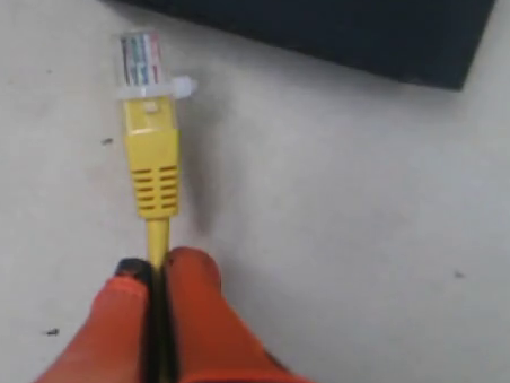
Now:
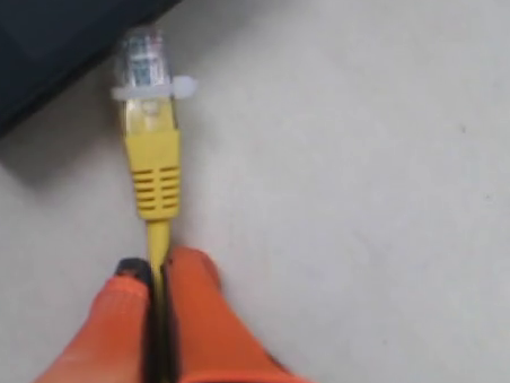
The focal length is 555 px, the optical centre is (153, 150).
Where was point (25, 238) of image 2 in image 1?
[315, 177]
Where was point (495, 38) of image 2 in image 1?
out of view
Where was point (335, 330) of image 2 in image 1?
out of view
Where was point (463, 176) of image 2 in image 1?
out of view
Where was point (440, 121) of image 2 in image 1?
out of view
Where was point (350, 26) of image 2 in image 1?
out of view
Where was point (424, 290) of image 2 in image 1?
out of view
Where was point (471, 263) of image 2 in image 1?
out of view
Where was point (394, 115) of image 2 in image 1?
out of view
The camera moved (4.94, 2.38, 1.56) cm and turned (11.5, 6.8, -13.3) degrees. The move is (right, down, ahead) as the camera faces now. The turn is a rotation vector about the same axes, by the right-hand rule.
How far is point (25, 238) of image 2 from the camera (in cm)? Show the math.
Match in image 1: (315, 177)
Lens distortion: small
Corrected for the turn = (315, 177) rotated by (-11.5, -6.8, 13.3) degrees = (227, 318)
Shift in x = 227 − 25 = 202 px
Pixels from centre = 227 − 153 = 74 px
Depth = (focal length × move right − pixels from centre × move ahead) ÷ shift = (555 × 4.94 − 74 × 1.56) ÷ 202 = (2741.7 − 115.44) ÷ 202 = 2626.26 ÷ 202 = 13.0 cm
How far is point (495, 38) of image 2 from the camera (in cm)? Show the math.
Match in image 1: out of view, so can't triangulate
Depth by eye ≈ 15.0 cm
